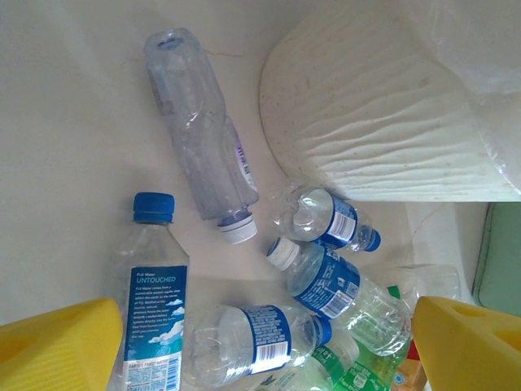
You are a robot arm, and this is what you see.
Kindly provide the distance between the small bottle at (234,342) and the blue cap at (152,207).
a) 8 inches
b) 2 inches
c) 5 inches
d) 3 inches
c) 5 inches
distance from camera to the small bottle at (234,342)?
a) 4 inches
b) 2 inches
c) 10 inches
d) 6 inches
c) 10 inches
is the blue cap at (152,207) over 2 inches wide
a) Yes
b) No
b) No
Width across the small bottle at (234,342), please. A rough figure will do.
2 inches
